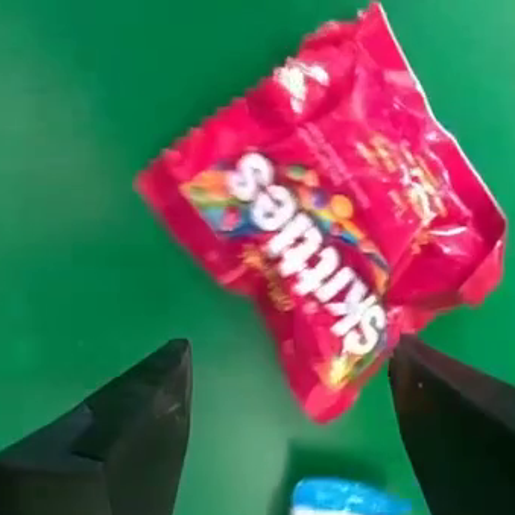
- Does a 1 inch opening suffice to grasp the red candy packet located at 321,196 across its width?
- Nope.
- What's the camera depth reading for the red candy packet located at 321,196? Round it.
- About 5 inches.
